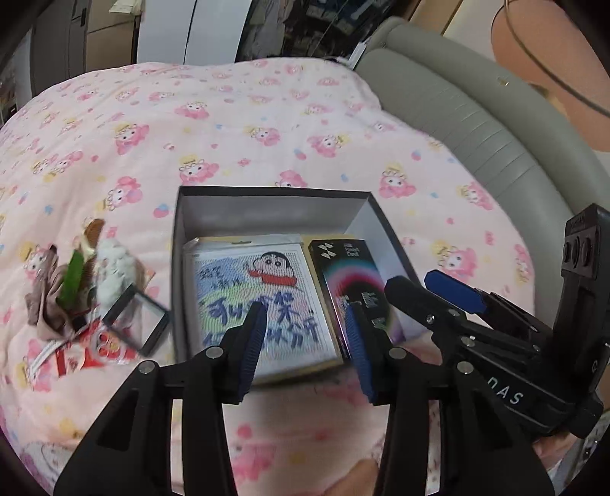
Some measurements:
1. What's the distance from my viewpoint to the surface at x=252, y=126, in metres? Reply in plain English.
From the lens, the surface at x=252, y=126 is about 0.496 m away.
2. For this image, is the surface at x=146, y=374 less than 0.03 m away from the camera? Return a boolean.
false
